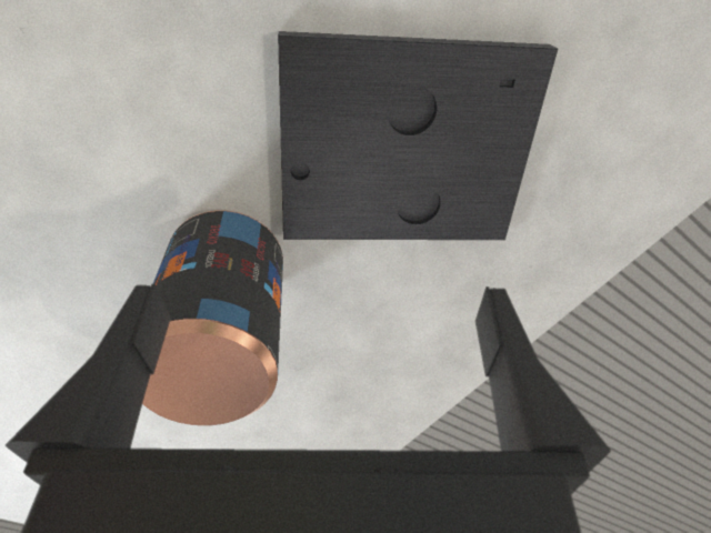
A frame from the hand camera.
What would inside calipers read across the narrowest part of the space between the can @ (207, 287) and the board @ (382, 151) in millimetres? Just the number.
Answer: 6
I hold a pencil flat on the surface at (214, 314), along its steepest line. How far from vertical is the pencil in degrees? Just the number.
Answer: 0
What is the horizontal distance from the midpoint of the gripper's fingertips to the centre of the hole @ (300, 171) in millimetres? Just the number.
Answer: 27
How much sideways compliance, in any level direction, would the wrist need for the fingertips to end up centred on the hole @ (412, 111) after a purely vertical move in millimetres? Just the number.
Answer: 56
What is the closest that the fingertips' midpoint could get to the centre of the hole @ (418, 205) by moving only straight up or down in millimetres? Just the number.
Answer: 82
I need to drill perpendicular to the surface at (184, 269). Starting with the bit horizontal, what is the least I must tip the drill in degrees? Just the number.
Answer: 0
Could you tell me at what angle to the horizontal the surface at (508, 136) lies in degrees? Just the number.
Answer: 0
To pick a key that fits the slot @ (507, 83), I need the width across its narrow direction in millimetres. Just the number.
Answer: 4
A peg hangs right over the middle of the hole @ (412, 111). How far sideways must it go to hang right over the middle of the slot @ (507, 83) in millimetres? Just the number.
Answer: 53
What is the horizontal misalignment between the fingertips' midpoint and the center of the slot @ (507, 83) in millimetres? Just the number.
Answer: 109
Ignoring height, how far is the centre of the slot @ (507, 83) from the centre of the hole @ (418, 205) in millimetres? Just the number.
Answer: 85
